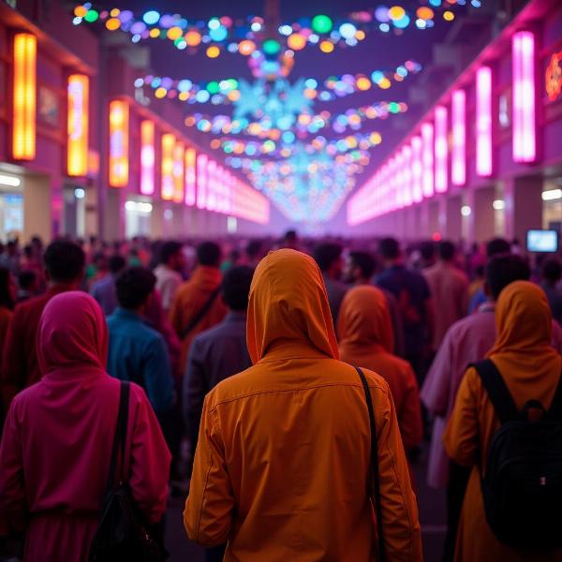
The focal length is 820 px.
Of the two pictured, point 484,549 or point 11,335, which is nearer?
point 484,549

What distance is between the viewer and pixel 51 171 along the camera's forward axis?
19.3 m

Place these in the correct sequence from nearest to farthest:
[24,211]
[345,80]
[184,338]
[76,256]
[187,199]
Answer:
[76,256], [184,338], [24,211], [345,80], [187,199]

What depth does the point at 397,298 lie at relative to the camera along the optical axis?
761cm

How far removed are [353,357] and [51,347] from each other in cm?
177

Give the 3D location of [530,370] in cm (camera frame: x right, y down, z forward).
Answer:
(110, 39, 362)

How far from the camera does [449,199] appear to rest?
2905cm

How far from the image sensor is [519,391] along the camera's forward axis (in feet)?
11.8

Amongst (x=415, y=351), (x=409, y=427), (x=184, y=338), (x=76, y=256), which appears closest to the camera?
(x=409, y=427)

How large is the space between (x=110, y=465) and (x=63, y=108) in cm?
1887

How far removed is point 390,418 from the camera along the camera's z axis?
97.0 inches

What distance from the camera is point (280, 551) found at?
2377mm

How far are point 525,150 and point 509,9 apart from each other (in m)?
3.40

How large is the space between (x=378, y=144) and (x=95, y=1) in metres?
32.1

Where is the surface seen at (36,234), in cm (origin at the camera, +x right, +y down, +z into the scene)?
(-566, -108, 1908)

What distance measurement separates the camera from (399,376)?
4.36m

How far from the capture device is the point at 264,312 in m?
2.43

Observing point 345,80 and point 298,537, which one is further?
point 345,80

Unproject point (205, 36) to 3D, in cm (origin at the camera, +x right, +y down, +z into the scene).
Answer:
(-171, -555, 1869)

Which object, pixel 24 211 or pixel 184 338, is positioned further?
pixel 24 211

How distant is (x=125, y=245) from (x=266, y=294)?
1367 cm

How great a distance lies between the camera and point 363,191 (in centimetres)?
6550

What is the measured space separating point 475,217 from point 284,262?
72.9ft
